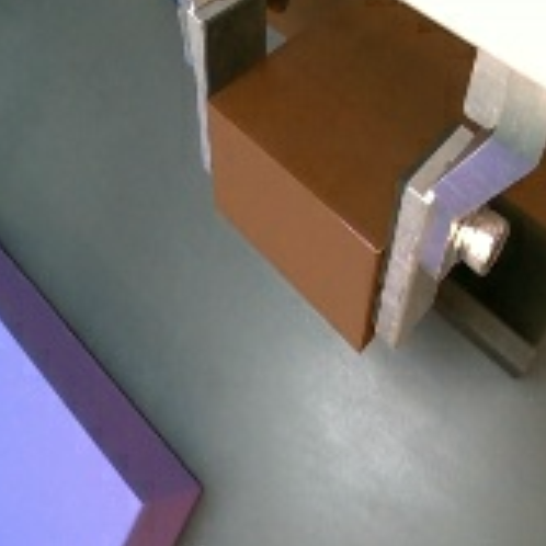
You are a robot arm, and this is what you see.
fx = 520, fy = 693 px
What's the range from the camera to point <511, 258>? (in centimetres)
Roughly 21.2 cm
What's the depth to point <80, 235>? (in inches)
Roughly 12.1 in
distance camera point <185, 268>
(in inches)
Roughly 10.9 in
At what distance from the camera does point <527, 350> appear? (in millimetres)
Roughly 166 mm
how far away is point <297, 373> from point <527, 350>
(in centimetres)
Roughly 10.8 cm
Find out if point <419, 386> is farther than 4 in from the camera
Yes
